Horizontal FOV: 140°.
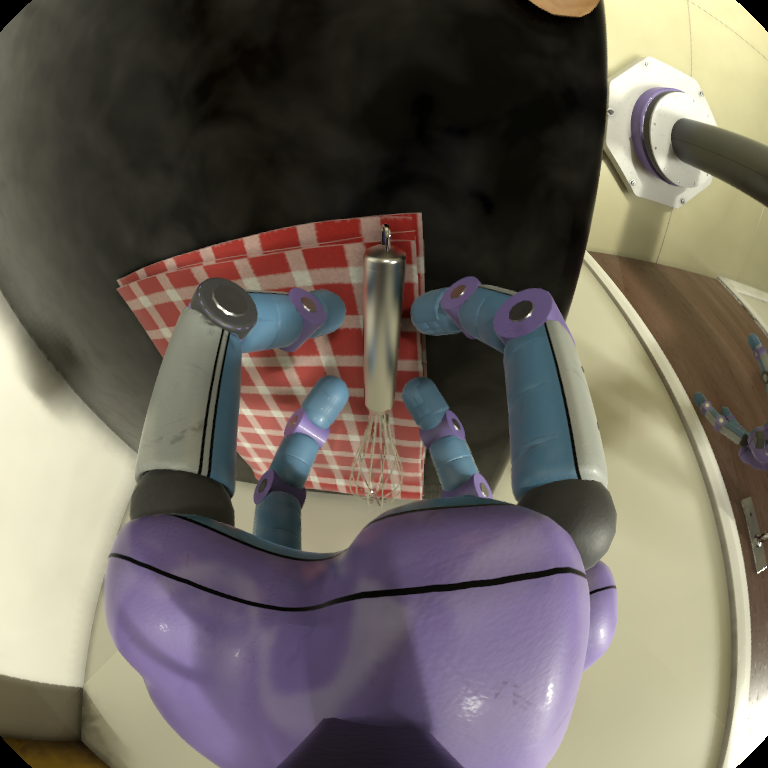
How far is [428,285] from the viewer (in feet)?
0.556

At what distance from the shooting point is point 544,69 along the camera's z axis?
2.84 inches

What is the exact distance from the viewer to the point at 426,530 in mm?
31

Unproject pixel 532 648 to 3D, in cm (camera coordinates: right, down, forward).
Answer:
(1.4, 2.5, 2.0)

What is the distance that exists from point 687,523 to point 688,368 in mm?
404

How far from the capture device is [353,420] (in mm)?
271

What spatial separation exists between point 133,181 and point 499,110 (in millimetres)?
204

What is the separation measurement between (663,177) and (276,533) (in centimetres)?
120.9

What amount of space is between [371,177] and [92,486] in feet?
1.972

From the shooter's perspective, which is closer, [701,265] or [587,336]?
[587,336]

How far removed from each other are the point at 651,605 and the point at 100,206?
0.712 m

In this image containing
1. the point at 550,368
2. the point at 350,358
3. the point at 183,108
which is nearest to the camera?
the point at 550,368

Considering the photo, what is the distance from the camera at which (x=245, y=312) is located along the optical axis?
87mm

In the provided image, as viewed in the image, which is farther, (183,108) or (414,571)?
(183,108)

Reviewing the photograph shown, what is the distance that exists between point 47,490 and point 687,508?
39.49 inches

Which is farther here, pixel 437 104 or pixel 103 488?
pixel 103 488

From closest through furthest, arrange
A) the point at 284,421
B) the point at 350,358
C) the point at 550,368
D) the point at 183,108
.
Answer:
the point at 550,368 < the point at 183,108 < the point at 350,358 < the point at 284,421

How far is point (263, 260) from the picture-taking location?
15.8 cm

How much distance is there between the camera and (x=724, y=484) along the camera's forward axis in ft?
0.982

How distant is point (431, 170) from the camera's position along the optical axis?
0.121m

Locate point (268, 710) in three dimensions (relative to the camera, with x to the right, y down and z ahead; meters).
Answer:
(-0.016, 0.047, 0.025)

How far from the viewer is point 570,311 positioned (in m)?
0.652

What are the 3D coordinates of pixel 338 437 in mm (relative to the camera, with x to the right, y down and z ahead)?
(-44, 51, 296)
